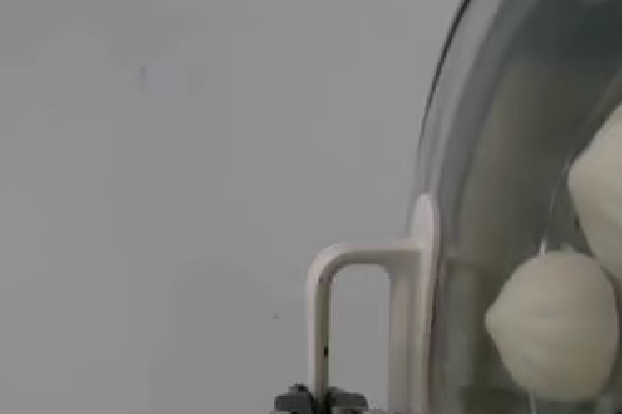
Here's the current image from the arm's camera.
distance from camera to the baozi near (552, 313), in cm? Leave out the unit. 26.0
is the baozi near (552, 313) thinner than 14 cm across Yes
